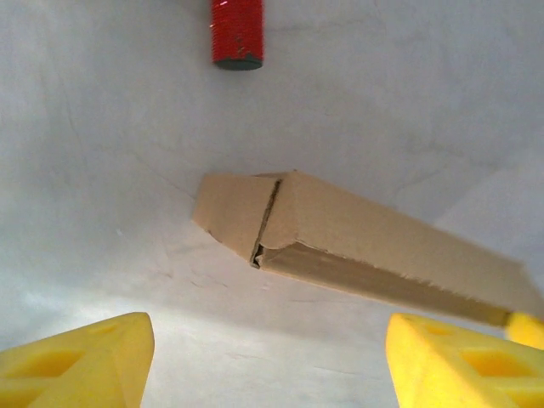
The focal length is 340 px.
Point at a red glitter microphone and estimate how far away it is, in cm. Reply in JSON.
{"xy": [236, 19], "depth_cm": 23.1}
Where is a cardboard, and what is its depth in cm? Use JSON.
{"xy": [295, 225], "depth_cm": 12.7}
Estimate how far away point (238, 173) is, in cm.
28.5
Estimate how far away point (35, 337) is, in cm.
24.5
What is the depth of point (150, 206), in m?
0.262
